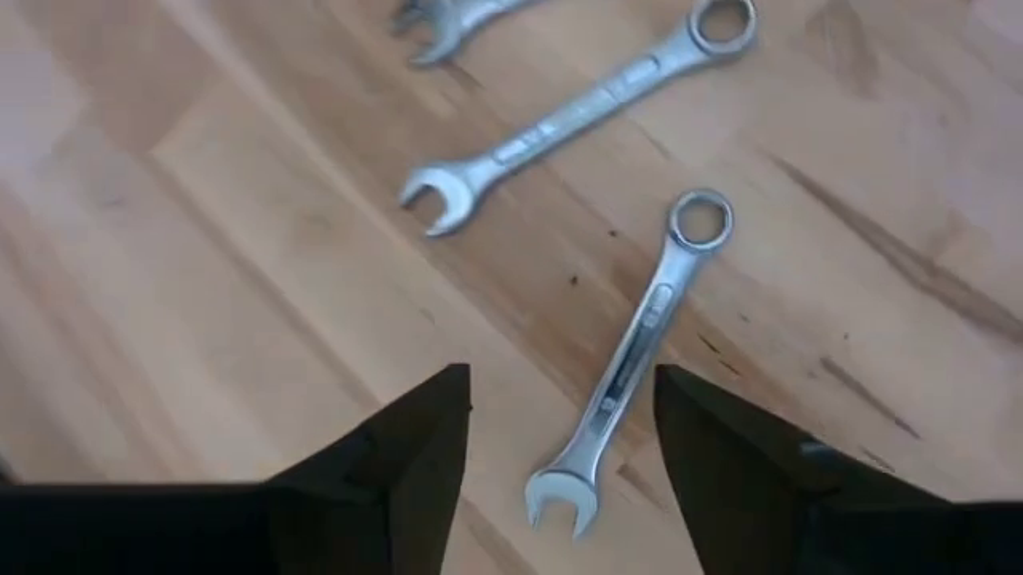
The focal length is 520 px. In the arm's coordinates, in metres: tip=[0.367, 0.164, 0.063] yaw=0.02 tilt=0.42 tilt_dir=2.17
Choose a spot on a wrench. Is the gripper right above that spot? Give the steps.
Wrench: at (633, 376)
Spot straight below the gripper: (590, 344)
Gap right in the picture ≈ 0.015 m
Gap up in the picture ≈ -0.009 m
Picture right, in the arm's axes = (cos(yaw), sin(yaw)) = (cos(0.02), sin(0.02)) = (1.000, 0.020)
Picture up, in the arm's axes = (-sin(yaw), cos(yaw)) = (-0.020, 1.000)
Move = gap right · picture right + gap up · picture up = 0.015 · (1.000, 0.020) + (-0.009) · (-0.020, 1.000) = (0.015, -0.009) m
Goal = tip + move = (0.367, 0.164) + (0.015, -0.009) = (0.382, 0.155) m
Length of the move = √(0.015² + (-0.009)²) = 0.017 m
Lined up (within 0.02 m)? 0.017 < 0.02, so yes
